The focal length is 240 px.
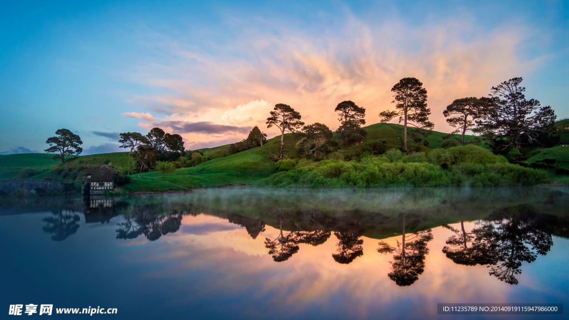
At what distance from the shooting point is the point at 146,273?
271 inches

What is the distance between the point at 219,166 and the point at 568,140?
224ft

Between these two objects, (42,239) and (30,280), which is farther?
(42,239)

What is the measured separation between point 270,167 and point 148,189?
2791cm

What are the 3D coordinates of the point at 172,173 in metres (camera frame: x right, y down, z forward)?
(-21.75, 2.54, 47.16)

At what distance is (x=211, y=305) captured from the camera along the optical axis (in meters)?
5.06

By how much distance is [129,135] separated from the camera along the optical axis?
229 feet

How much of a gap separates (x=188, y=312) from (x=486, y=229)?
496 inches

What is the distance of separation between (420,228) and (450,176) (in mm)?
28548

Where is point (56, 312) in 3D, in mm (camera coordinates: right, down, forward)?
(-4705, 3154, 5020)

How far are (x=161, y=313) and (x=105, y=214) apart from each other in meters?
16.2

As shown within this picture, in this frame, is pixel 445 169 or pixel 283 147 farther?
pixel 283 147

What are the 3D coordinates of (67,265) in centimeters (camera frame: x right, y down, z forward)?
(-670, 327, 750)

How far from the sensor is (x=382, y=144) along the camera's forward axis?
51.3 m

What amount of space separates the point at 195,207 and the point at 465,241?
18216mm

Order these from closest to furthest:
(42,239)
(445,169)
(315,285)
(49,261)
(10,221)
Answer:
1. (315,285)
2. (49,261)
3. (42,239)
4. (10,221)
5. (445,169)

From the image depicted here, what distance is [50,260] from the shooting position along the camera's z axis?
7.93 metres

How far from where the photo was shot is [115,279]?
6.49 m

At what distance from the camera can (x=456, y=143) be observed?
54.5 metres

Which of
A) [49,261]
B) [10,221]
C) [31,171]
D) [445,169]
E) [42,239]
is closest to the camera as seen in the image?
[49,261]

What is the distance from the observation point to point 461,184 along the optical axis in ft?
110

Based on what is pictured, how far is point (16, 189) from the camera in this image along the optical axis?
28891 millimetres

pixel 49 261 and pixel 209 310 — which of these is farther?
pixel 49 261
